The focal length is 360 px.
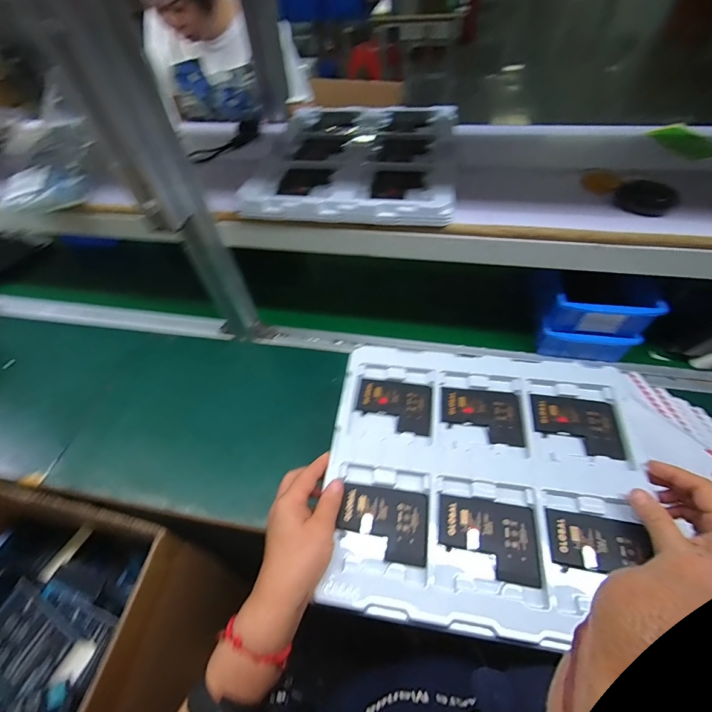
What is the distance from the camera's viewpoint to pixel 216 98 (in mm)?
1082

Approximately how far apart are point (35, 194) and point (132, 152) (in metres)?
0.26

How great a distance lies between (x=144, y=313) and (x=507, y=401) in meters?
0.68

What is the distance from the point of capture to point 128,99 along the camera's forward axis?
355 millimetres

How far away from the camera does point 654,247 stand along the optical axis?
0.45m

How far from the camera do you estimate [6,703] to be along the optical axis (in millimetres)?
520

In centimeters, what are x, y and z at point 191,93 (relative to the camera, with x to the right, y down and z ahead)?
(-48.0, -76.5, 106.3)

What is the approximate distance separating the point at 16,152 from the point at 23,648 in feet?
2.76

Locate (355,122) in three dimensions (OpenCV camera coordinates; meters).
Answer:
(-0.002, -0.412, 0.644)

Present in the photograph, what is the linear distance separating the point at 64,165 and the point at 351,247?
0.58m

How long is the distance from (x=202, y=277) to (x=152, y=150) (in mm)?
196

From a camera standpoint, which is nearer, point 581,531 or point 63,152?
point 581,531

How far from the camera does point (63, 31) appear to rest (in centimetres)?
30.4

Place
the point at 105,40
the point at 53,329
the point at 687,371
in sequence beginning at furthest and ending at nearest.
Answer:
the point at 53,329 → the point at 687,371 → the point at 105,40

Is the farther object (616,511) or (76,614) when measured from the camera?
(76,614)

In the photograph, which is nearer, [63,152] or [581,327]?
[581,327]

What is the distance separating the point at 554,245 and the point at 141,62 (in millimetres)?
502

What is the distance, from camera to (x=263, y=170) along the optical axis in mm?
523

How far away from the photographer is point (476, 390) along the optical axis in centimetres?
44.4

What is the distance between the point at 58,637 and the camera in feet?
1.91

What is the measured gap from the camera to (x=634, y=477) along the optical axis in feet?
1.20

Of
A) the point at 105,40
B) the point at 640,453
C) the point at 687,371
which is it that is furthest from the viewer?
the point at 687,371

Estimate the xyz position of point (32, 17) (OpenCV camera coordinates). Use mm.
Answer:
(-262, -273, 294)
